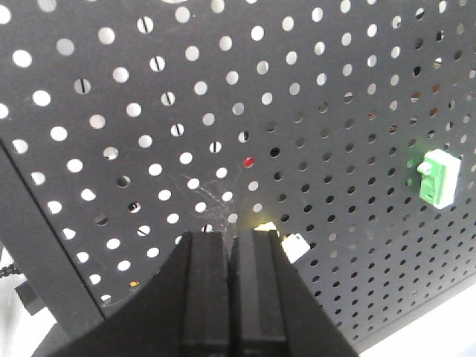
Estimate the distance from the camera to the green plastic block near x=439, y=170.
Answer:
0.235 meters
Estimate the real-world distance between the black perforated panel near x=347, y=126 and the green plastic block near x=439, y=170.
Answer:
0.073 meters
